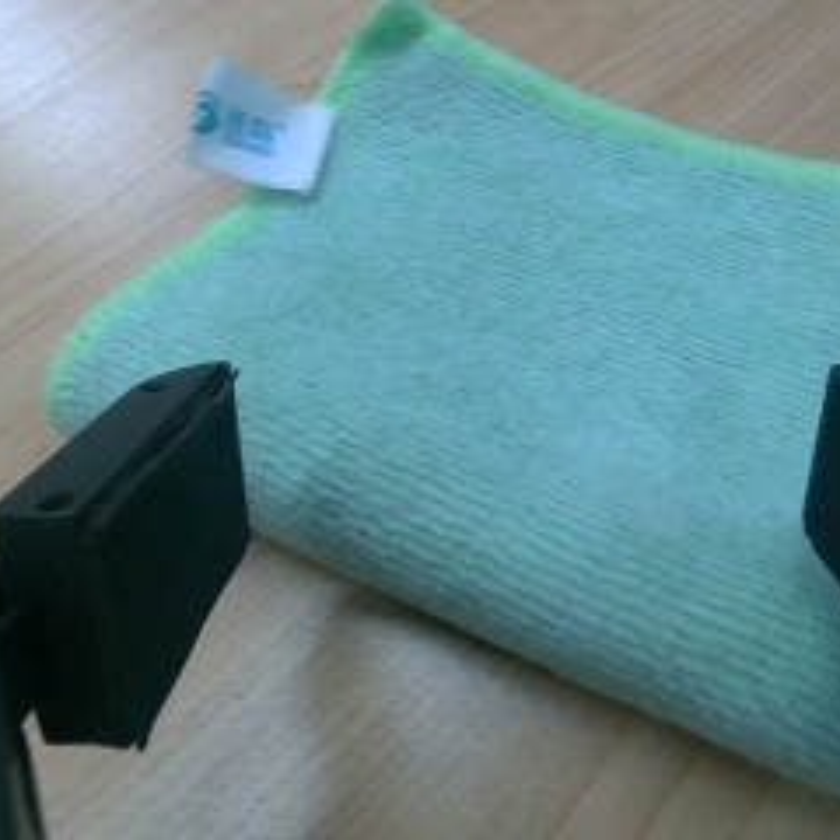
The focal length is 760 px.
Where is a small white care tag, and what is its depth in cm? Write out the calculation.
Pixel: (260, 131)
Opposite edges: (196, 107), (322, 149)
Size in pixels = sqrt((322 - 196)**2 + (149 - 107)**2) = 133 px
Actual size ~ 2.7 cm
Distance from the camera = focal length * actual size / size in pixels = 760 * 2.7 / 133 = 15.4 cm
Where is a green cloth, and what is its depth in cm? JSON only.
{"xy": [533, 323], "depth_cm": 14.8}
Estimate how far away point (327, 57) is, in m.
0.199
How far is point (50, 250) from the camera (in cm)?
17.2
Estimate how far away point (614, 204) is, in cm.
16.5
